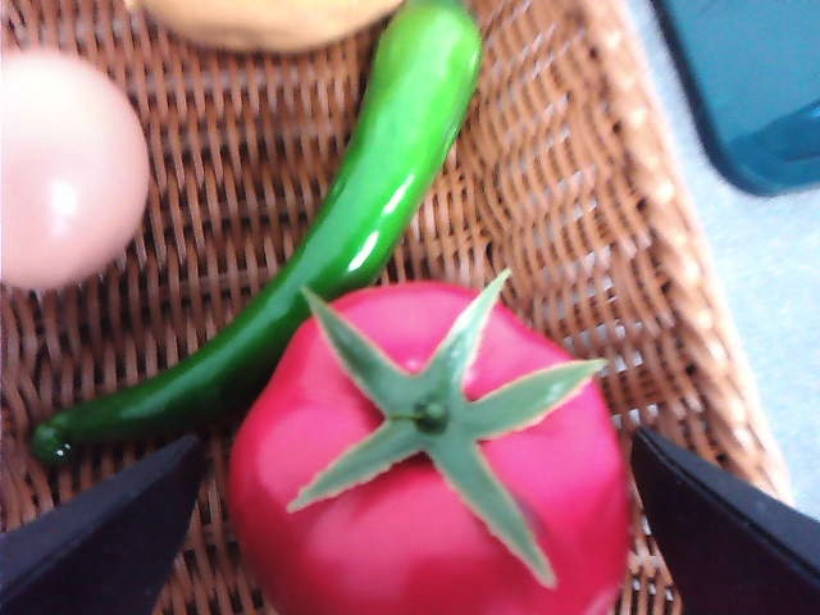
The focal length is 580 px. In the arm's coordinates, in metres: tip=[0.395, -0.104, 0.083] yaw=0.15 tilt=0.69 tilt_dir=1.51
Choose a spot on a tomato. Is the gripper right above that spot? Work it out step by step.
Tomato: pixel (428, 479)
Spot straight below the gripper: (424, 448)
Error right in the image ≈ -0.004 m
Error up in the image ≈ -0.007 m
Image right, in the arm's axes = (cos(yaw), sin(yaw)) = (cos(0.15), sin(0.15)) = (0.989, 0.149)
Image up, in the arm's axes = (-sin(yaw), cos(yaw)) = (-0.149, 0.989)
Move = error right · image right + error up · image up = -0.004 · (0.989, 0.149) + (-0.007) · (-0.149, 0.989) = (-0.003, -0.008) m
New position = tip + move = (0.395, -0.104) + (-0.003, -0.008) = (0.392, -0.112) m
Distance to move = √((-0.003)² + (-0.008)²) = 0.009 m
Lined up (within 0.02 m)? 0.009 < 0.02, so yes
